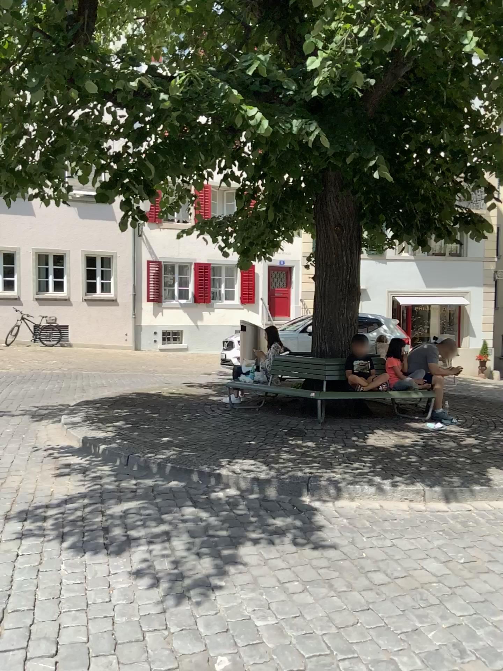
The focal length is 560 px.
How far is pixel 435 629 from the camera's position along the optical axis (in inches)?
99.6

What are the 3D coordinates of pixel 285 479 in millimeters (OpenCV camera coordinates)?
(264, 1170, 4477)

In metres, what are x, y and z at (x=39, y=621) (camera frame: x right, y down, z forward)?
(-0.96, 1.30, 2.52)

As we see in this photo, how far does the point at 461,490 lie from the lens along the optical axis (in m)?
4.15

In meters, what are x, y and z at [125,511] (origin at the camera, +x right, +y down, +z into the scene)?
(-0.87, 1.21, 3.82)

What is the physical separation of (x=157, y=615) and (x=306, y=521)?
4.50 ft

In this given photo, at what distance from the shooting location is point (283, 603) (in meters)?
2.71

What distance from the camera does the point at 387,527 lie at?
3.60 metres

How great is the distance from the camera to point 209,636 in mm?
2434

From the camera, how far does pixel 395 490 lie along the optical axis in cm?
423

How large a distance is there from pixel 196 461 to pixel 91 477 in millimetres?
901

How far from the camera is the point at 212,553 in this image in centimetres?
321

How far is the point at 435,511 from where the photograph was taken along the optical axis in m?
3.82

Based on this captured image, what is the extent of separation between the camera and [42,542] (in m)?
3.34
